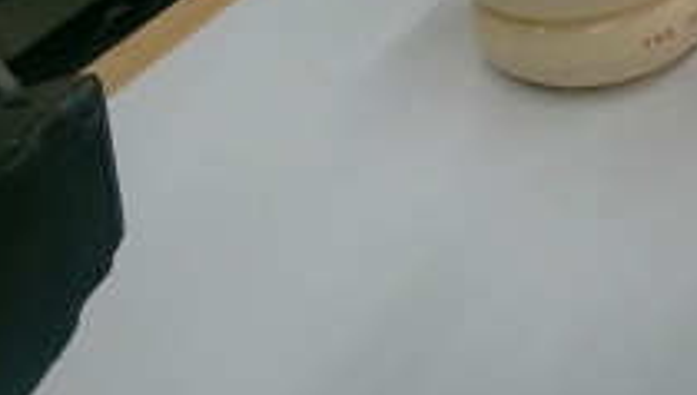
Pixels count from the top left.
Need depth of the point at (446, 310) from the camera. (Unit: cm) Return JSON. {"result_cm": 22.8}
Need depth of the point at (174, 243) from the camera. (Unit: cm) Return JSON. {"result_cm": 29.8}
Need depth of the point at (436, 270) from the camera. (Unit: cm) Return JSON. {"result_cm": 24.0}
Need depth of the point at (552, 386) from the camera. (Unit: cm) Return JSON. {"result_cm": 19.8}
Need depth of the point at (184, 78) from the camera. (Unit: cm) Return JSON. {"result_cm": 39.3}
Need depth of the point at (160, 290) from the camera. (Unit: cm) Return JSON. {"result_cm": 28.1}
